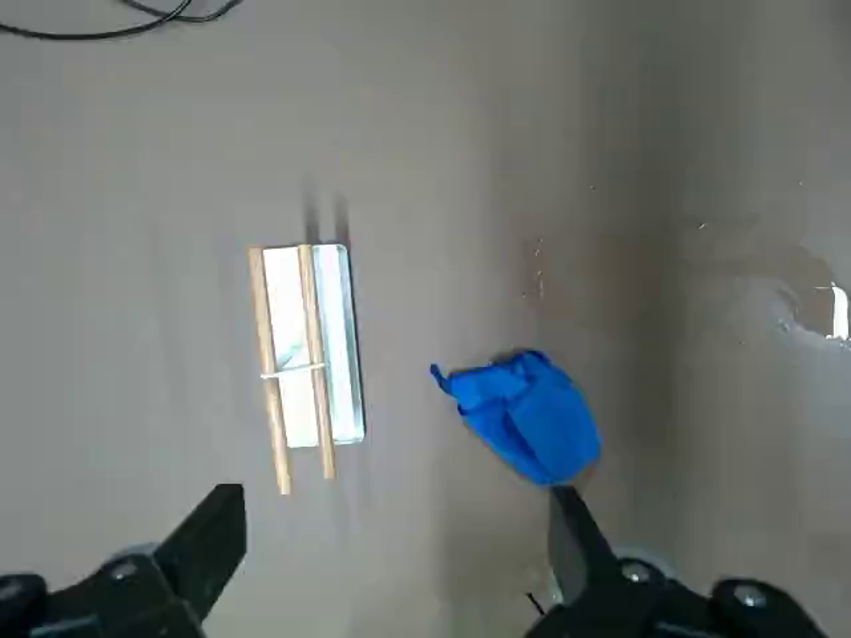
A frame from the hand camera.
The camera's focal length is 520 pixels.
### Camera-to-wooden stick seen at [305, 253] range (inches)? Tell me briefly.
Estimated at 21.9 in.

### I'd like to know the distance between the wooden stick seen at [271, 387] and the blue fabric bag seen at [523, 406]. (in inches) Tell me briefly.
Roughly 11.2 in in a straight line.

